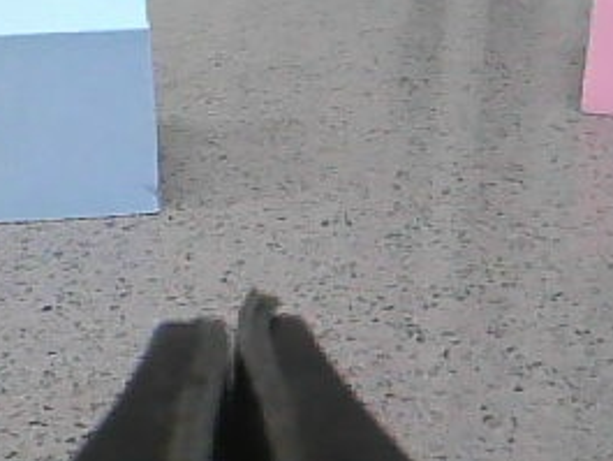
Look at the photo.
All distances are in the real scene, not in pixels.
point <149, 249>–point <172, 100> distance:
11.9 cm.
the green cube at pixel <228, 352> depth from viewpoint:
Green cube not visible.
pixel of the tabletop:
<461, 297>
